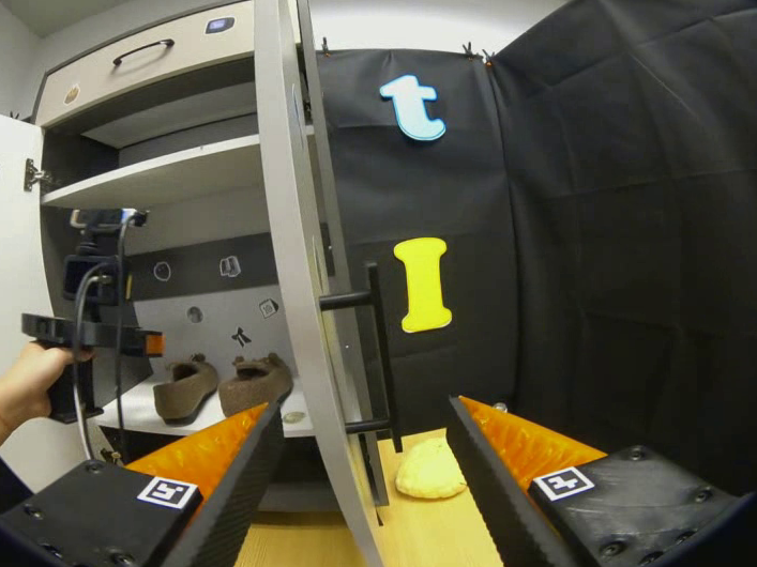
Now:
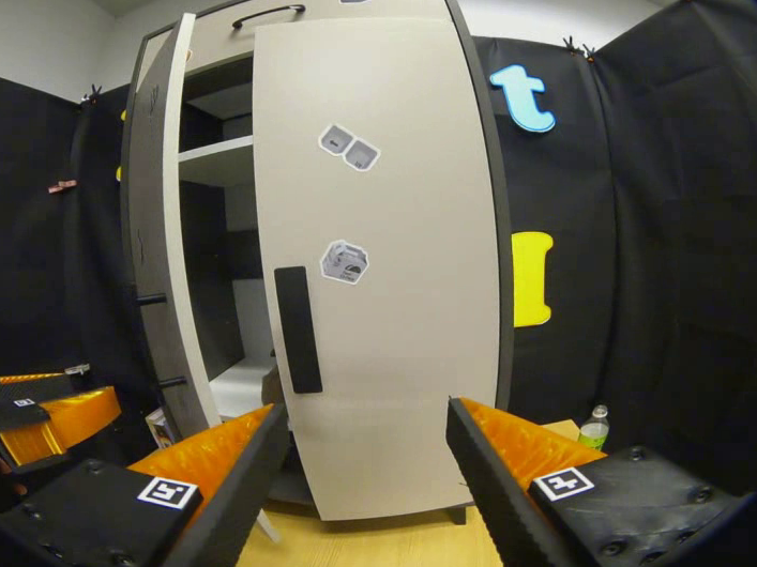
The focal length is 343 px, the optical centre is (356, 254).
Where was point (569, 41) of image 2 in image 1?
[467, 46]
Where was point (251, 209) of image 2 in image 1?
[143, 231]
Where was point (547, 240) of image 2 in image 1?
[441, 245]
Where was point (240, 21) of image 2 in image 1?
[119, 58]
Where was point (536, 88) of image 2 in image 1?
[428, 96]
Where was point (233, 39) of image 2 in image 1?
[114, 75]
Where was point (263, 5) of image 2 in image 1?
[140, 41]
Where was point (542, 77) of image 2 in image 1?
[435, 85]
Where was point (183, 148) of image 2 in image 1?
[71, 180]
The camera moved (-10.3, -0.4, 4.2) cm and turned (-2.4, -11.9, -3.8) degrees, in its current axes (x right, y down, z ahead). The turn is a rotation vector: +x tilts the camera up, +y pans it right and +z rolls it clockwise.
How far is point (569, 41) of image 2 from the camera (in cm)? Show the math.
In image 1: (467, 46)
Lens distortion: too large to triangulate
Estimated depth ~ 87.4 cm
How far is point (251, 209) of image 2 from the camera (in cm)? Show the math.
In image 1: (143, 231)
Lens distortion: too large to triangulate
Estimated depth ~ 72.3 cm
